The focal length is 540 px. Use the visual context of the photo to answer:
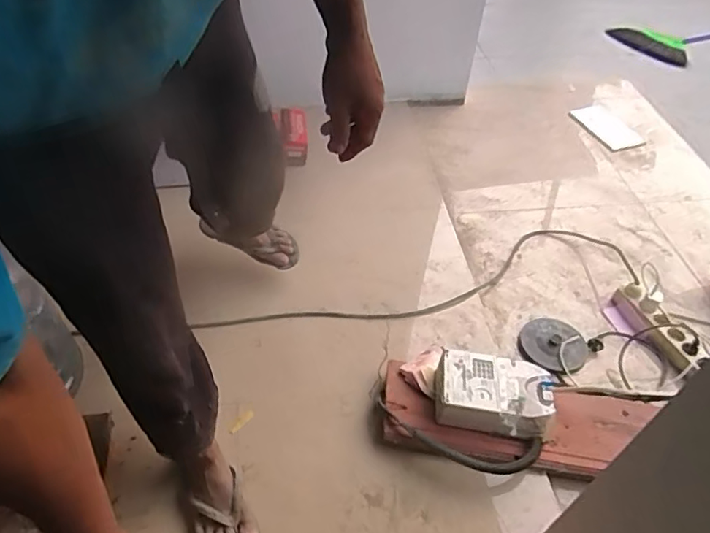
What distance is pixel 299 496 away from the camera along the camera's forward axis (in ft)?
3.25

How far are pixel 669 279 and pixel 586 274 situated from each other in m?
0.20

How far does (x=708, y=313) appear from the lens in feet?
4.45

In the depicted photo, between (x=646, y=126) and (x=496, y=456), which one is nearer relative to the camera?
(x=496, y=456)

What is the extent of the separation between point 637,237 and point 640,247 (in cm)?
2.7

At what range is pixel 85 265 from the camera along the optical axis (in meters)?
0.60

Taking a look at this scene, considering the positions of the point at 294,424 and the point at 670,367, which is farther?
the point at 670,367

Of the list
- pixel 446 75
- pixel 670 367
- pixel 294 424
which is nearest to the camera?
pixel 294 424

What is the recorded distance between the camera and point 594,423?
43.79 inches

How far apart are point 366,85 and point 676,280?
1206 millimetres

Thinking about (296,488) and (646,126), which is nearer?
(296,488)

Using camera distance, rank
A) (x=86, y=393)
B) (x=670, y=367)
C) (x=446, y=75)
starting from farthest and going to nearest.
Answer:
(x=446, y=75) > (x=670, y=367) > (x=86, y=393)

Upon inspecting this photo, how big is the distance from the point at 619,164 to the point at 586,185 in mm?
152

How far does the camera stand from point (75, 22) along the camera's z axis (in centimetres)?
28.8

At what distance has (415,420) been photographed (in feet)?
3.39

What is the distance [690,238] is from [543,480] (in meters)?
0.85

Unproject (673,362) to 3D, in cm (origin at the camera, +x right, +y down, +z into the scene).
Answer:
(69.5, 21.5, 124.3)

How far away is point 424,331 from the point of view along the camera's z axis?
4.074 ft

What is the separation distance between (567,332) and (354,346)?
490 millimetres

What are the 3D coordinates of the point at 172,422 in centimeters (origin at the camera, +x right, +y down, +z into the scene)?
(-27.9, 23.8, 79.3)

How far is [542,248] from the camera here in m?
1.47

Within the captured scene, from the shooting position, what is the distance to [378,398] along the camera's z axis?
1.09 m

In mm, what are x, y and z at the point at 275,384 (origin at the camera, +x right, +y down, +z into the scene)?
(-174, 256, 1146)
